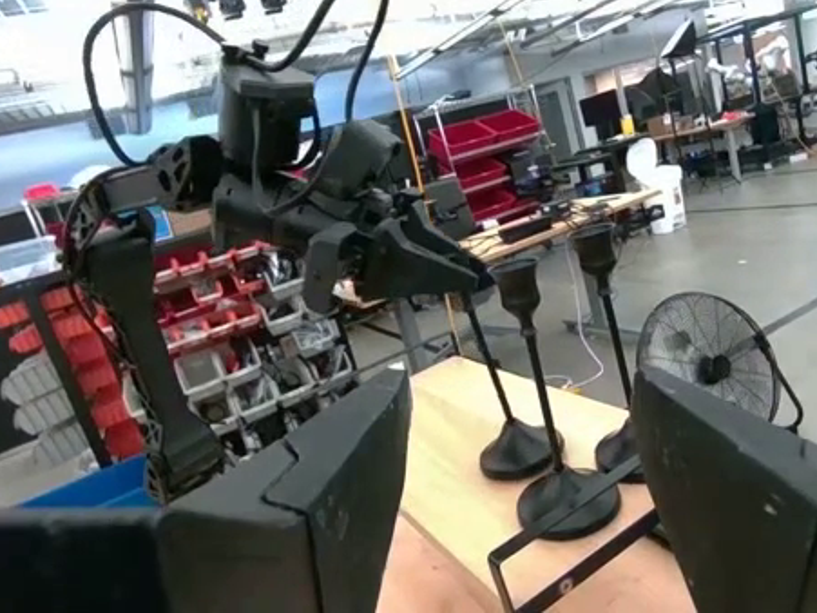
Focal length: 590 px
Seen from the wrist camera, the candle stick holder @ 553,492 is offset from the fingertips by 5.0 centimetres to the right.
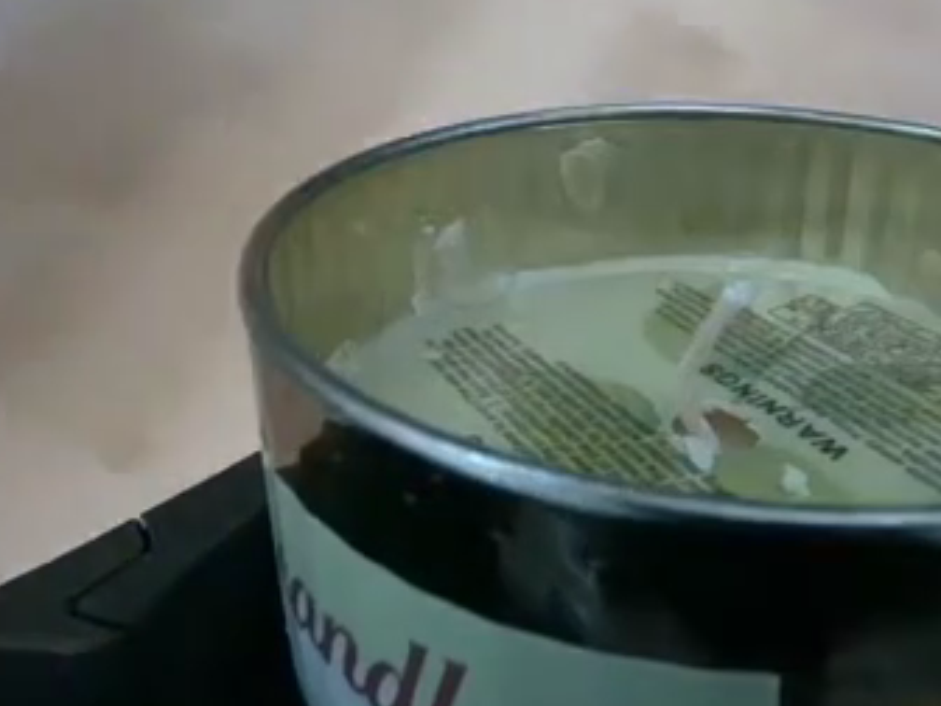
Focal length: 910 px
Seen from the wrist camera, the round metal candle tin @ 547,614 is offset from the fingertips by 1.3 centimetres to the left.
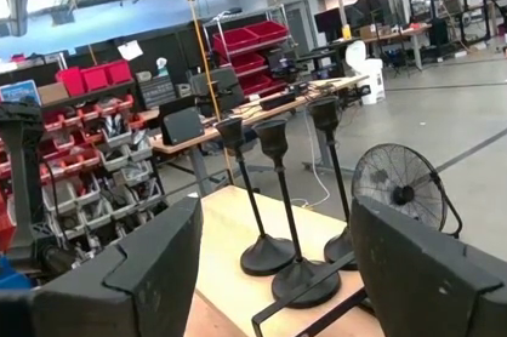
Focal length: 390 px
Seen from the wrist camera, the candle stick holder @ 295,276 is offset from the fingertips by 4.7 centimetres to the right.
